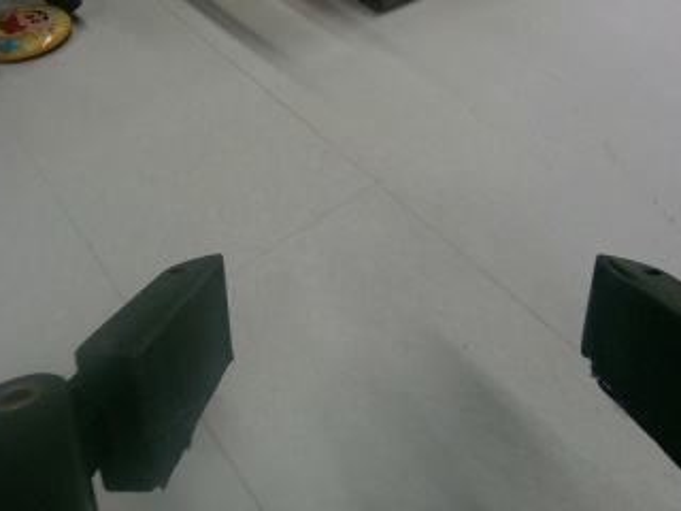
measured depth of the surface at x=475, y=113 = 0.194 metres.
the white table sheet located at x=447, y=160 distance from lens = 0.178 metres.
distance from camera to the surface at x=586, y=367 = 0.130 metres.
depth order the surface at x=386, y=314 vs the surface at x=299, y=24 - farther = The surface at x=299, y=24.
